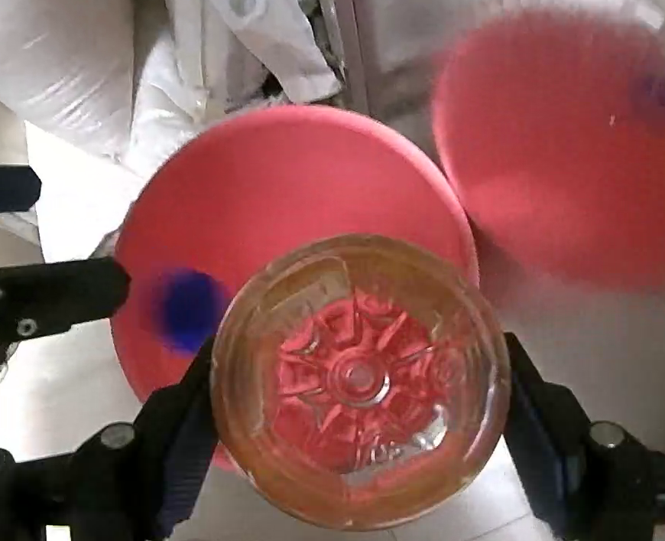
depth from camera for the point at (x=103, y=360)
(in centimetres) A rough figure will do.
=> 48
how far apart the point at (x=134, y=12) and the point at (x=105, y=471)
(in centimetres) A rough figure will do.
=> 41
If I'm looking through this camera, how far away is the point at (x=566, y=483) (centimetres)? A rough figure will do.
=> 7
